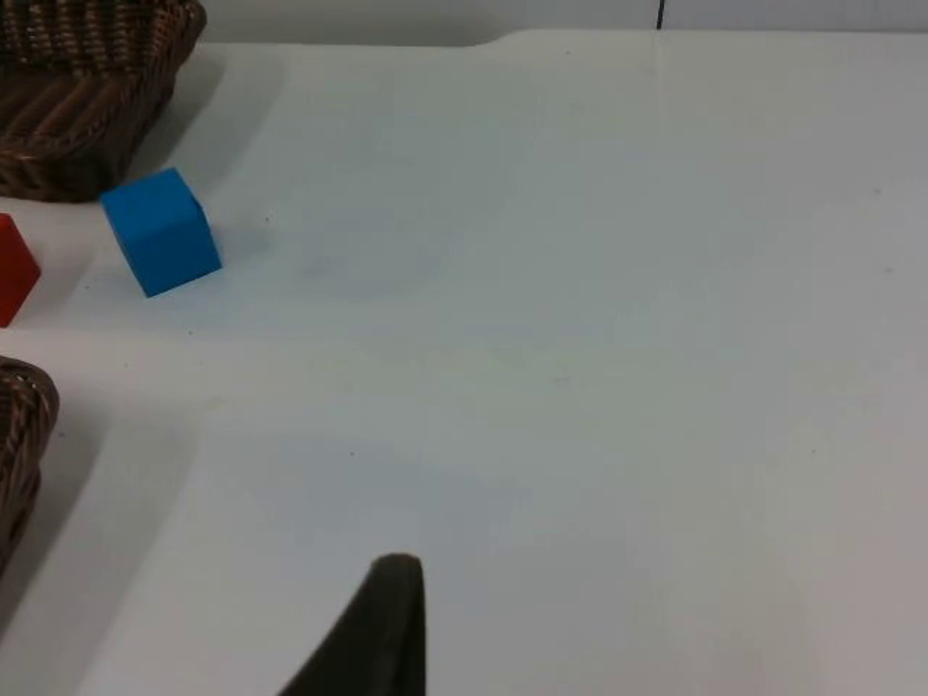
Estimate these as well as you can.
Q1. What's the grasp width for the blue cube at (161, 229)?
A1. about 5.0 centimetres

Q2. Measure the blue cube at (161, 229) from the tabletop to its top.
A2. about 4.9 centimetres

